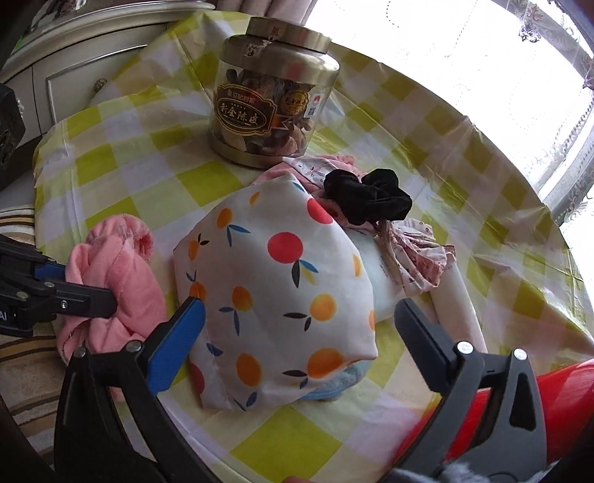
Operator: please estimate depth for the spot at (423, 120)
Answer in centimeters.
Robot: Estimated at 36.3cm.
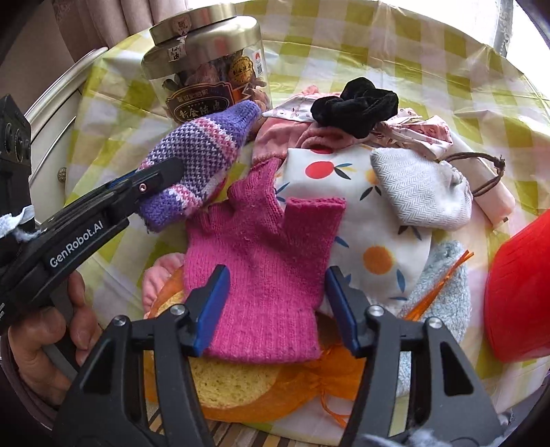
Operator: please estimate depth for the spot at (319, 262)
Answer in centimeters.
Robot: Estimated at 11.3cm.
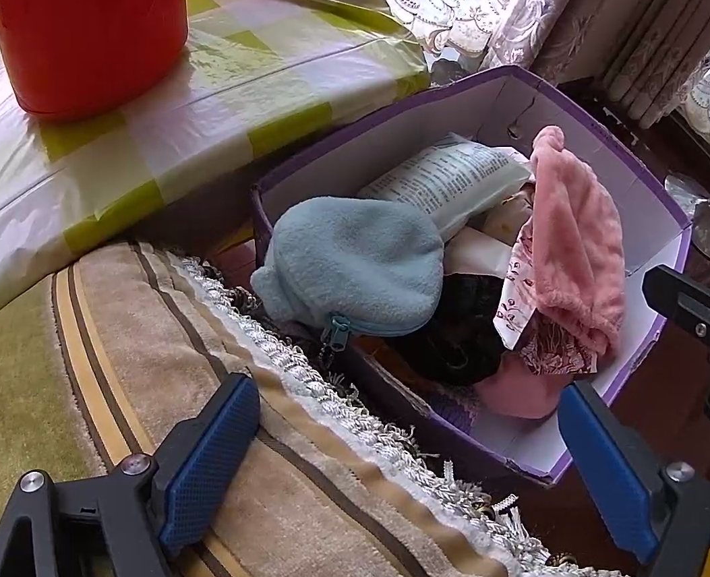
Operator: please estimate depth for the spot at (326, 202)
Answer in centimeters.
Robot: Estimated at 20.0cm.
